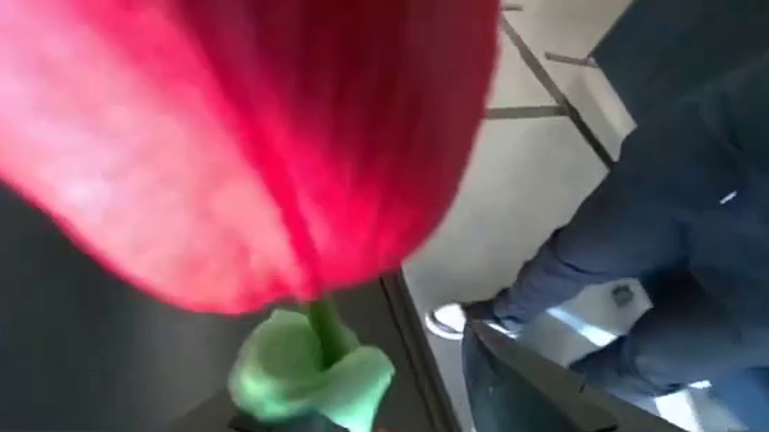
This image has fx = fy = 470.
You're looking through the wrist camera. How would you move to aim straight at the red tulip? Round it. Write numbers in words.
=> left: three centimetres, then up: five centimetres
